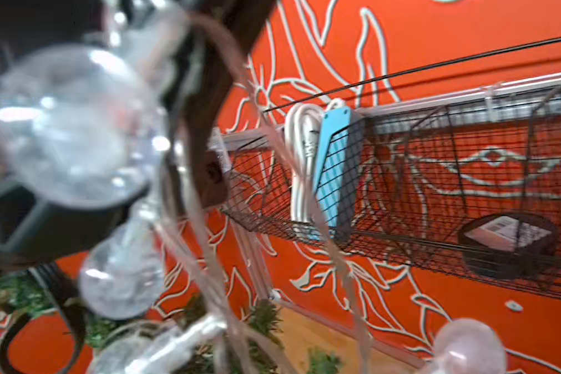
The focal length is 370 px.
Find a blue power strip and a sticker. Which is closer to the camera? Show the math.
Blue power strip: pixel (336, 176), depth ≈ 45.8 cm
Sticker: pixel (495, 234), depth ≈ 34.8 cm
Comparison: 34.8 < 45.8
Closer: sticker
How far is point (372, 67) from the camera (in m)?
0.494
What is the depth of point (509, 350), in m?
0.518
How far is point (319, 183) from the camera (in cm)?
43.5
